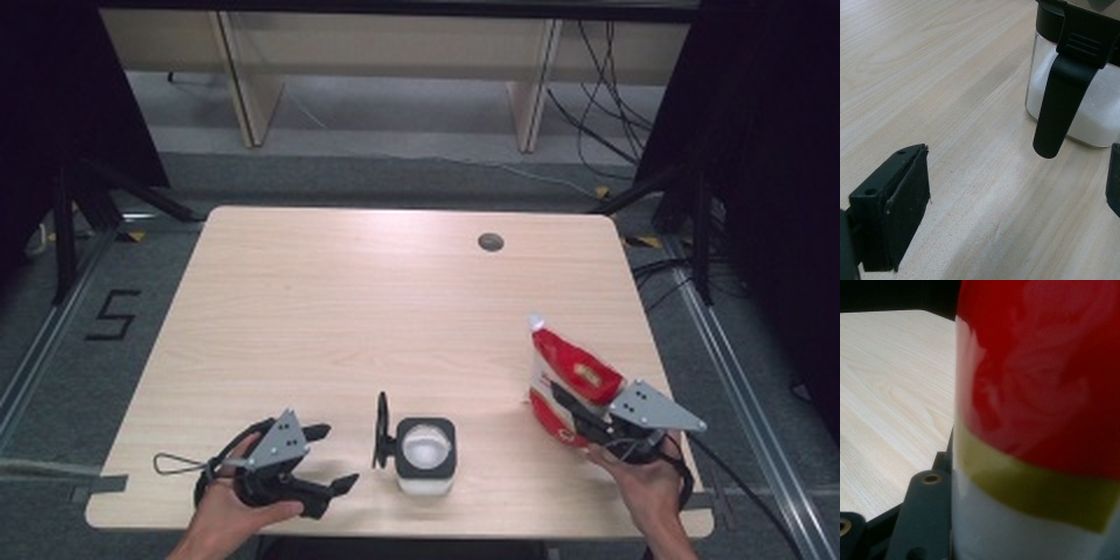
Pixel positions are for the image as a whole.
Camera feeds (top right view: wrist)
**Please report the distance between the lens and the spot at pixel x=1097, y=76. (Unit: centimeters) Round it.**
13 centimeters

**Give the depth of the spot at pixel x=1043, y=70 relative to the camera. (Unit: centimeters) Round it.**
14 centimeters

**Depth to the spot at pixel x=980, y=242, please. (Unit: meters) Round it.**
0.14 meters

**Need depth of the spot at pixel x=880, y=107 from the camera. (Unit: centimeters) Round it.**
20 centimeters

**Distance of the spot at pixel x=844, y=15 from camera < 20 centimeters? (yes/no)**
No

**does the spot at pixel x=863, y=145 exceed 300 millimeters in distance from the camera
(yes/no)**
No

